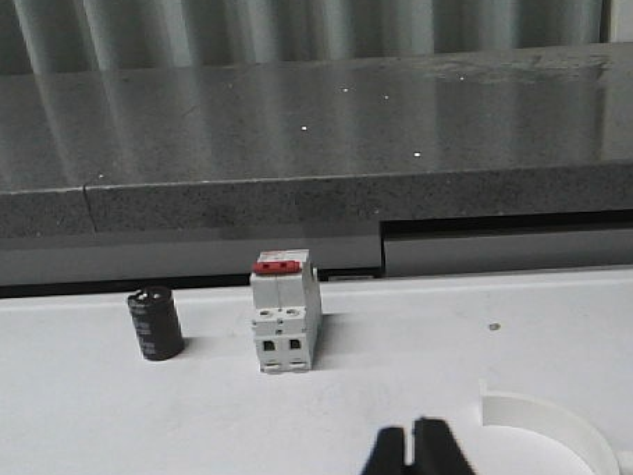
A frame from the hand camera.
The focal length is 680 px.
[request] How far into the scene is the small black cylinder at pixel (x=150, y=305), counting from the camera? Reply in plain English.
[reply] The depth of the small black cylinder at pixel (x=150, y=305) is 475 millimetres.
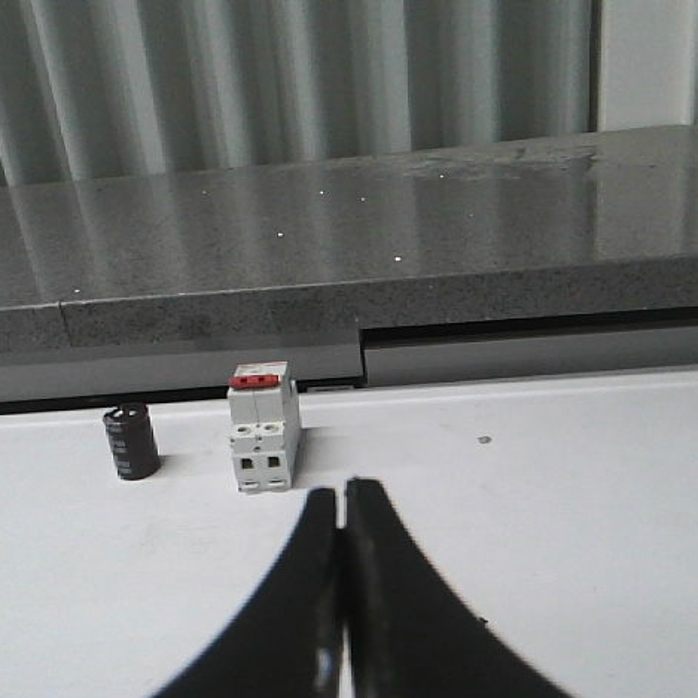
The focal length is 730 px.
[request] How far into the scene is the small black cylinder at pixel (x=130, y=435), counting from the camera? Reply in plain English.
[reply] The depth of the small black cylinder at pixel (x=130, y=435) is 494 millimetres.
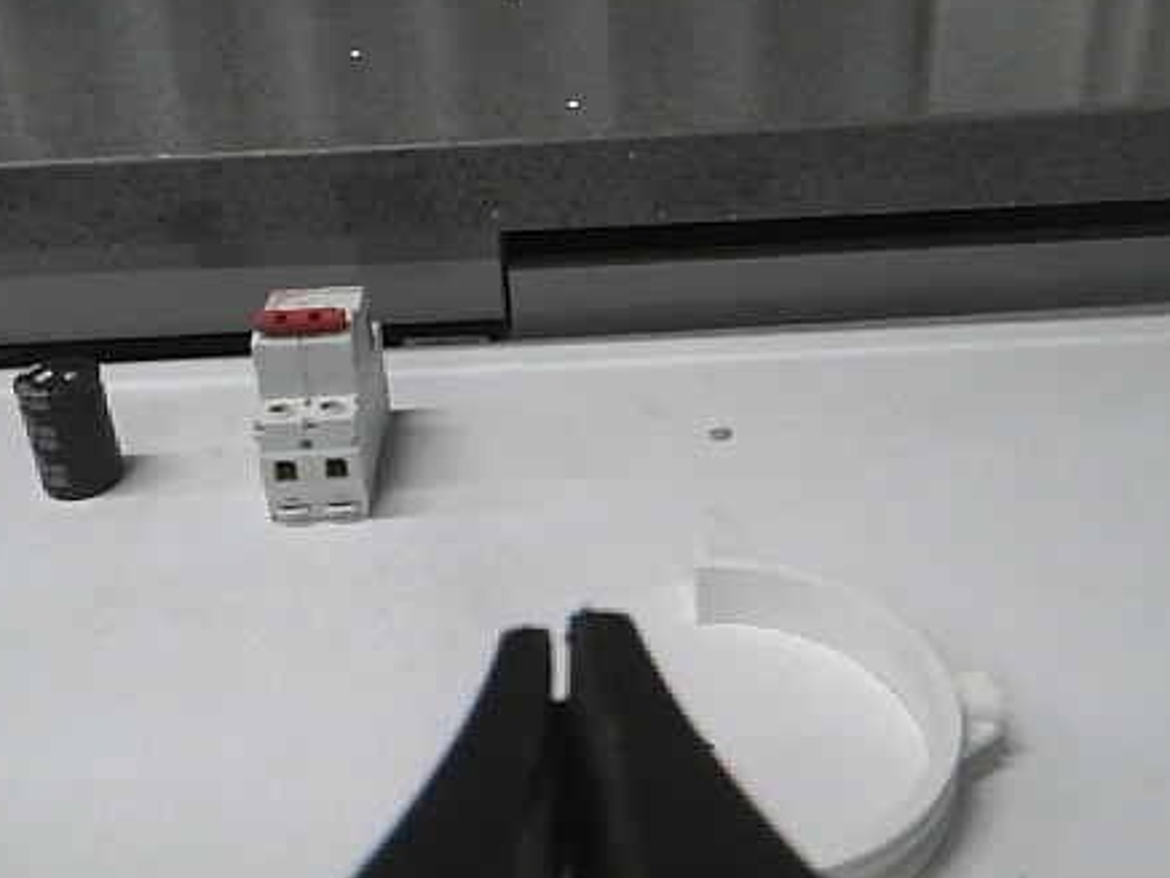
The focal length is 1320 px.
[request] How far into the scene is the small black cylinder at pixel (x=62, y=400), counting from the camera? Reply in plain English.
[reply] The depth of the small black cylinder at pixel (x=62, y=400) is 475 millimetres.
